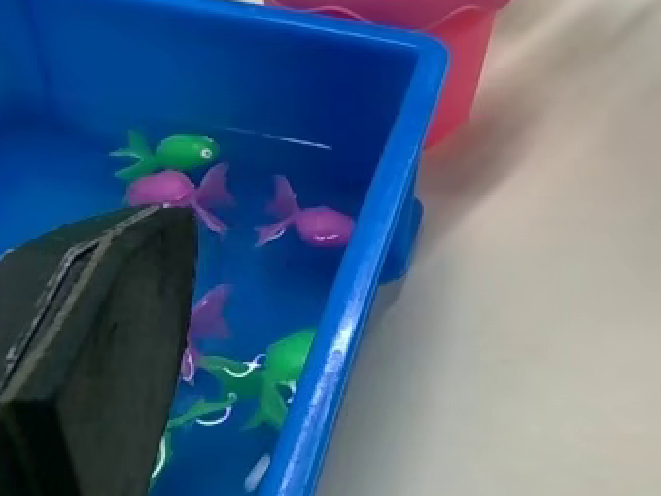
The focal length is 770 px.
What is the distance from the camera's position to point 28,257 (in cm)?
7.5

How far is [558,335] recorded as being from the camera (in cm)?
28.4

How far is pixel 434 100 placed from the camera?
0.250m

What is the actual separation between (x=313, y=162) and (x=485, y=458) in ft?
0.429

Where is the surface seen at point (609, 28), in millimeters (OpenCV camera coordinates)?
(161, -128, 431)

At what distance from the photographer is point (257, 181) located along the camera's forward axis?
1.035 feet

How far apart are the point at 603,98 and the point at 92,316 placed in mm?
367

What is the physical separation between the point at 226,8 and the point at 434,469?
176 mm

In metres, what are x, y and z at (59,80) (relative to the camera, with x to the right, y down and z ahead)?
(-0.109, -0.068, 0.323)

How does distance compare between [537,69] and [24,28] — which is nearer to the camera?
[24,28]

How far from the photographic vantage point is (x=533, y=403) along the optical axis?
26.5cm

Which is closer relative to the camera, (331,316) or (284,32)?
(331,316)

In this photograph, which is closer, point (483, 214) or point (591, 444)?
point (591, 444)

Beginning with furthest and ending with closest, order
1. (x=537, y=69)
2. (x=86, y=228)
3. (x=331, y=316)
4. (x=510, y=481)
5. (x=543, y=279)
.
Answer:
(x=537, y=69) → (x=543, y=279) → (x=510, y=481) → (x=331, y=316) → (x=86, y=228)

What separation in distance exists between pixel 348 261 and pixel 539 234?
0.456ft

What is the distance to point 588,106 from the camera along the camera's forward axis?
1.249 feet

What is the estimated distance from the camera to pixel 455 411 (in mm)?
261

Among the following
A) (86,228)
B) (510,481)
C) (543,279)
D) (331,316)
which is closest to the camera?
(86,228)

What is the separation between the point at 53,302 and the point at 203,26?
0.234m

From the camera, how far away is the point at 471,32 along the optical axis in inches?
11.84

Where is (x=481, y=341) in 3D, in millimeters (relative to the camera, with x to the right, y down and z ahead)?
(56, 34, 282)

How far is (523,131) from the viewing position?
1.199ft

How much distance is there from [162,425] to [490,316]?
0.217 metres
